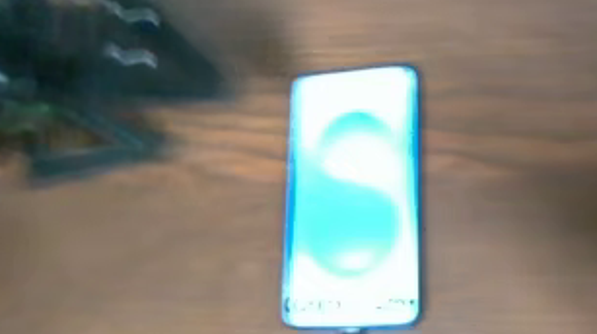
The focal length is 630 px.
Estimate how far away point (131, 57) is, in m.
0.291
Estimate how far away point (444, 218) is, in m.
0.357
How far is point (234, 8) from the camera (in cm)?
43.3
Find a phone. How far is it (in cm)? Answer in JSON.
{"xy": [352, 156], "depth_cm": 36.5}
